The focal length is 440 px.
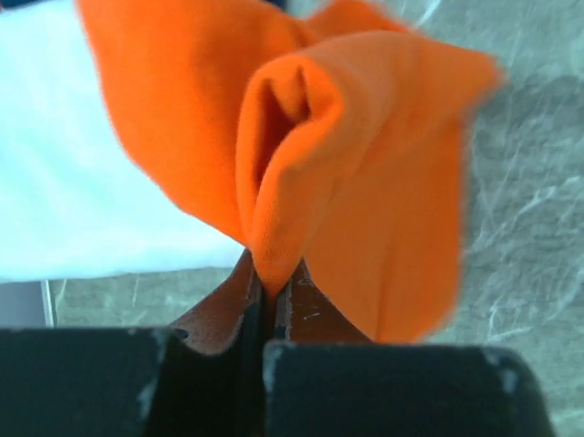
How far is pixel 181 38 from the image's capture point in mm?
145

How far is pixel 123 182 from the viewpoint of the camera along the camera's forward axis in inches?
11.19

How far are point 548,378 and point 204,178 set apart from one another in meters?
0.291

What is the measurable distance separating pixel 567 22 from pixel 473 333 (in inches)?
8.41

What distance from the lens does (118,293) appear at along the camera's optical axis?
407mm

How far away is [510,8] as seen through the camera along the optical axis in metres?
0.267

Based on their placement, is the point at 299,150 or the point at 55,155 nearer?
the point at 299,150

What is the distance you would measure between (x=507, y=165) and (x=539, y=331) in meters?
0.118

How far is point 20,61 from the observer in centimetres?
29.4

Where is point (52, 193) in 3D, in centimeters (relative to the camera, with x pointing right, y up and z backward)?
(-16.5, 1.7, -30.0)

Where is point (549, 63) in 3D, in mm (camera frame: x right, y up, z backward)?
(161, 97, -267)

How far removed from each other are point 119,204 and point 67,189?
4.2 centimetres

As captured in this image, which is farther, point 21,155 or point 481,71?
point 21,155

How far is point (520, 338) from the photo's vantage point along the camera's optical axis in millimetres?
307

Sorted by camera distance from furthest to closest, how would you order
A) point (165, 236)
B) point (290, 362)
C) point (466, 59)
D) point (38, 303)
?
point (38, 303) → point (165, 236) → point (466, 59) → point (290, 362)

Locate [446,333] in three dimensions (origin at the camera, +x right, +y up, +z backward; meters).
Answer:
(0.113, -0.084, -0.322)

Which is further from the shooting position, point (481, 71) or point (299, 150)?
point (481, 71)

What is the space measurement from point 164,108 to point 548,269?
0.883 feet

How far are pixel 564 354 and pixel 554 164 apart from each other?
0.432 ft

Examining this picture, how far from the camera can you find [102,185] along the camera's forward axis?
11.40 inches

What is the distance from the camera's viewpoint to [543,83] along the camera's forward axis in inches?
10.64

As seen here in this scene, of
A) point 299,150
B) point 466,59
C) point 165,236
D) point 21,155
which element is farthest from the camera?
point 21,155

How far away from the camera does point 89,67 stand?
0.277 metres
